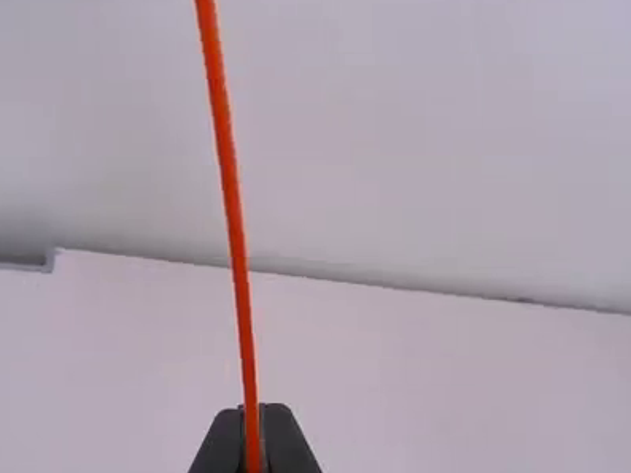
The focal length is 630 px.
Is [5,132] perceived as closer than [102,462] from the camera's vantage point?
No

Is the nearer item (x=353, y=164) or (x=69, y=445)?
(x=69, y=445)

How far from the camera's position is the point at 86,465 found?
1.352 feet

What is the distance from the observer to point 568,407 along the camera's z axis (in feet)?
2.133

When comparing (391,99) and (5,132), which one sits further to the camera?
(391,99)

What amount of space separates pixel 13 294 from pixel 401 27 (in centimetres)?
37.3

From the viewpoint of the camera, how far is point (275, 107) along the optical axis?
0.511 m

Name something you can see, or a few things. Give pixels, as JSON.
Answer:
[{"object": "red cable tie", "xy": [220, 143]}]

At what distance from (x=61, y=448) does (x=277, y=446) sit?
39.2 centimetres

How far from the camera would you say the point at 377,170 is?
585mm

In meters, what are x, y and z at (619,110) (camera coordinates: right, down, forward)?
(0.282, -0.119, 0.604)

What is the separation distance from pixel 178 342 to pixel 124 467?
0.388ft

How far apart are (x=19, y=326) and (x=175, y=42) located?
24.8 centimetres

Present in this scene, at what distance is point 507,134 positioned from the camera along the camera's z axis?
591mm

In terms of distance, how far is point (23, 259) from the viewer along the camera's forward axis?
20.34 inches

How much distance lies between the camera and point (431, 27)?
495 millimetres

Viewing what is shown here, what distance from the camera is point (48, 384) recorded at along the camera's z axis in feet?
1.444

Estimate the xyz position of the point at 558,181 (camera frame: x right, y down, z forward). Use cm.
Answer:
(24.4, -5.6, 65.2)
